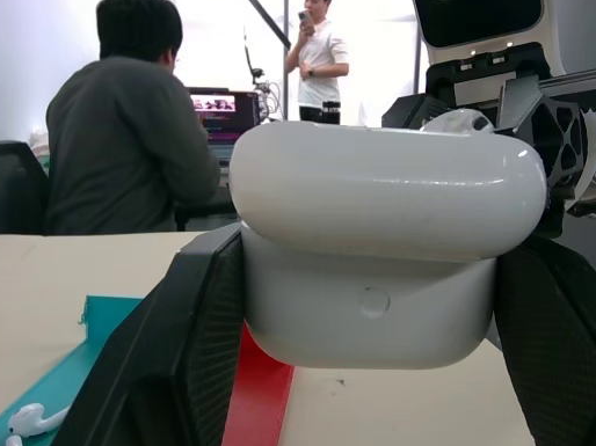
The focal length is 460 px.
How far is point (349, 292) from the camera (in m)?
0.086
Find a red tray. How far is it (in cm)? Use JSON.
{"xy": [264, 423], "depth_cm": 29.5}
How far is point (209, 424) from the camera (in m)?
0.069
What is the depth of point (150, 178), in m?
0.984
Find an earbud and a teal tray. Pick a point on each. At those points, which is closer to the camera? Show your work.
Earbud: at (28, 423), depth ≈ 25.9 cm
Teal tray: at (56, 390), depth ≈ 31.6 cm
Comparison: 25.9 < 31.6
Closer to the camera: earbud
